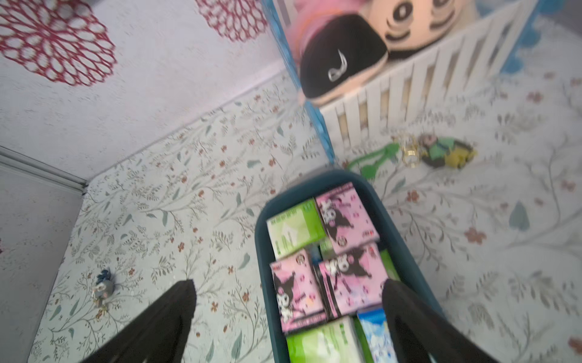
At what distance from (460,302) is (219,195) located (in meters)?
0.395

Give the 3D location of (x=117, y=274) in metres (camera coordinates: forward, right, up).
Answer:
(0.434, -0.363, -0.193)

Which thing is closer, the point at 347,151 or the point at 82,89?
the point at 347,151

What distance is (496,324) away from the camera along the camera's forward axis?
0.205 meters

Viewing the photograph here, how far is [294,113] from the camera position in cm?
43.9

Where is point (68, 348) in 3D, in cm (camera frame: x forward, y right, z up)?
(39.7, -42.8, -31.2)

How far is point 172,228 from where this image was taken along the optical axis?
1.414ft

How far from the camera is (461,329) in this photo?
0.213 meters

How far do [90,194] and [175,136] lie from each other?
1.056 ft

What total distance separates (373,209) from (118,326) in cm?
48.8

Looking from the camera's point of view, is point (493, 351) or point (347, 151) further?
point (347, 151)

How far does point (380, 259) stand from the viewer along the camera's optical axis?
0.214 metres

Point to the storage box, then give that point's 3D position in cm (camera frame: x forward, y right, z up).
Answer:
(261, 251), at (26.2, -3.4, -8.9)

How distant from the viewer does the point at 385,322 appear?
19.2 centimetres

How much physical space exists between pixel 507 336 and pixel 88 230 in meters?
0.823

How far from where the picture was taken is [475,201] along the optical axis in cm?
25.4

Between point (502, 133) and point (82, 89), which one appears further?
point (82, 89)

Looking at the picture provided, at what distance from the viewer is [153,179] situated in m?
0.528
